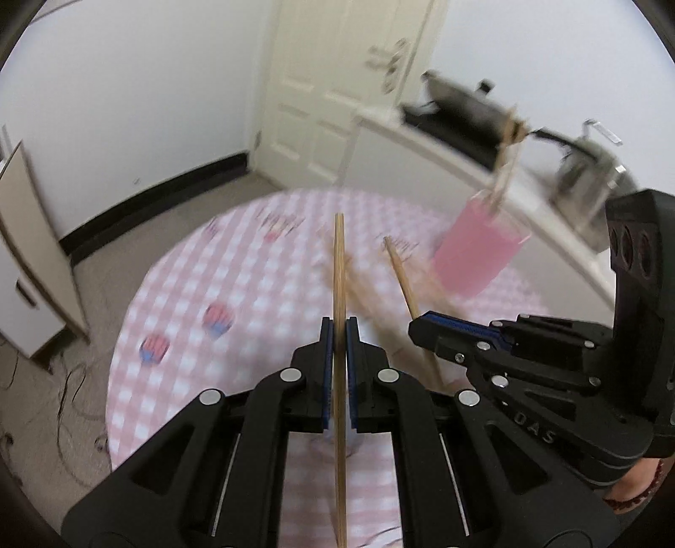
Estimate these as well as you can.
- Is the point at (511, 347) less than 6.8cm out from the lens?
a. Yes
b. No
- b
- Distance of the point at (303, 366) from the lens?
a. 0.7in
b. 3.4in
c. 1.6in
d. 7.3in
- b
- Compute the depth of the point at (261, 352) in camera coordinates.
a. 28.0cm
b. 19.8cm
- b
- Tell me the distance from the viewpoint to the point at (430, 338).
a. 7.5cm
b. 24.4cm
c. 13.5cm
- c
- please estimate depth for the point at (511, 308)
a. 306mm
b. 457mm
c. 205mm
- a
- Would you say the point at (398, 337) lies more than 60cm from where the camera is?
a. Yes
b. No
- b
